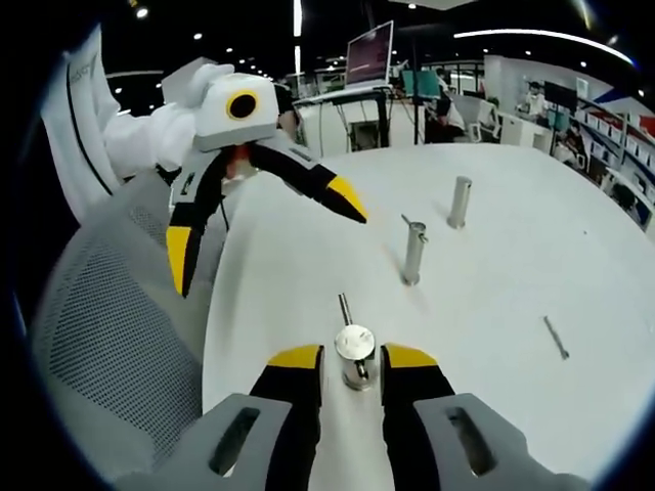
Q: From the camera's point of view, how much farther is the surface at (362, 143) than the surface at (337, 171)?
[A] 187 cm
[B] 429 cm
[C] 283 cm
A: A
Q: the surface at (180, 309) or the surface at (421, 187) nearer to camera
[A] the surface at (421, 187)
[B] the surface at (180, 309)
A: B
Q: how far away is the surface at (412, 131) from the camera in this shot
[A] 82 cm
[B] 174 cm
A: B
